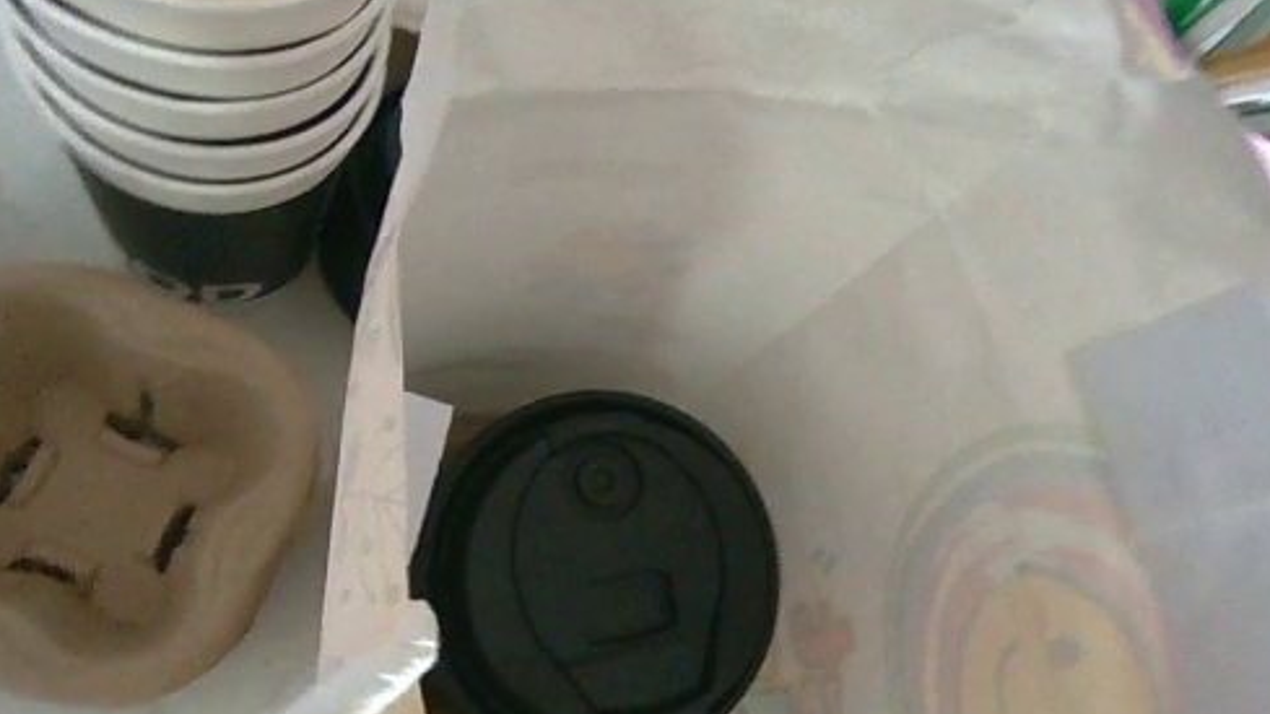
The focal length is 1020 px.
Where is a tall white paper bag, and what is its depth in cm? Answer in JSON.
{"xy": [728, 138], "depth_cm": 18.5}
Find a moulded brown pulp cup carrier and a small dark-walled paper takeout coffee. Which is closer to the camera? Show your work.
Moulded brown pulp cup carrier: at (94, 489), depth ≈ 29.3 cm
Small dark-walled paper takeout coffee: at (598, 582), depth ≈ 22.4 cm
Depths: 22.4 < 29.3
Closer: small dark-walled paper takeout coffee
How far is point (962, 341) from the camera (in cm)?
21.4
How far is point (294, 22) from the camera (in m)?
0.204
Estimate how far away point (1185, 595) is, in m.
0.178
